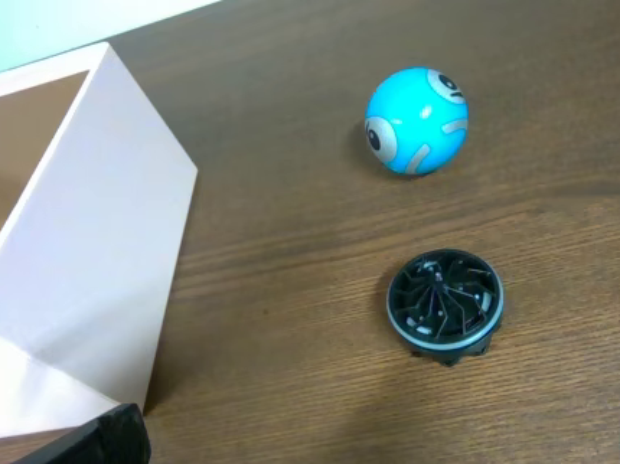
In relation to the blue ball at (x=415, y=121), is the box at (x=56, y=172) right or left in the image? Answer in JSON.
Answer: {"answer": "left"}
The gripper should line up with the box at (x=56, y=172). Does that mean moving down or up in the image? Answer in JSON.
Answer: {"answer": "up"}
